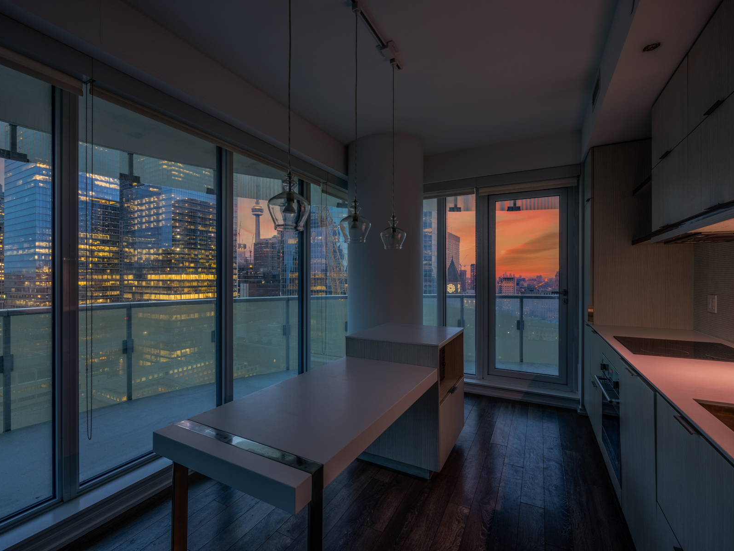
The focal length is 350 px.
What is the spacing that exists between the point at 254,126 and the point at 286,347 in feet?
6.70

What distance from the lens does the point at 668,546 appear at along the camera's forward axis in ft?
4.22

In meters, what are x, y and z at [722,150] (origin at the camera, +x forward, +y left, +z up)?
(1.51, -1.46, 0.51)

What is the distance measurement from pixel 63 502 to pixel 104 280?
117 centimetres

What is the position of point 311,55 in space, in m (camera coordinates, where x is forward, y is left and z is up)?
(2.32, 0.37, 1.46)

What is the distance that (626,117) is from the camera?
8.43ft

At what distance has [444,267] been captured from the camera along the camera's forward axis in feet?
14.4

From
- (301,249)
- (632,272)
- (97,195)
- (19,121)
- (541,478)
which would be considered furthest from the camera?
(301,249)

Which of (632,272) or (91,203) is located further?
(632,272)

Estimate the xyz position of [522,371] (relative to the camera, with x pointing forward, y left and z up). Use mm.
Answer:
(4011, -1729, -1078)

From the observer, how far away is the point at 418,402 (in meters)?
2.32

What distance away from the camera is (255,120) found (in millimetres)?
2657

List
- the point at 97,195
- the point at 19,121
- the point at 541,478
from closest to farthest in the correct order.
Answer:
the point at 19,121 → the point at 97,195 → the point at 541,478

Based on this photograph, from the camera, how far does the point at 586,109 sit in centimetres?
311

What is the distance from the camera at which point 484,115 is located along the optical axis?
3226mm

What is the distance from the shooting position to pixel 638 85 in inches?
85.2

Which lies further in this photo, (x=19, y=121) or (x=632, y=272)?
(x=632, y=272)

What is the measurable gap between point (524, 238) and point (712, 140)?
7.96ft

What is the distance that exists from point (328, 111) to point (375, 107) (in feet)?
1.39

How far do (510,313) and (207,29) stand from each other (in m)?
3.80

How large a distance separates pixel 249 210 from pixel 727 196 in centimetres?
286

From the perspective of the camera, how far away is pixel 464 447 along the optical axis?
282 centimetres

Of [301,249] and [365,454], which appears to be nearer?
[365,454]
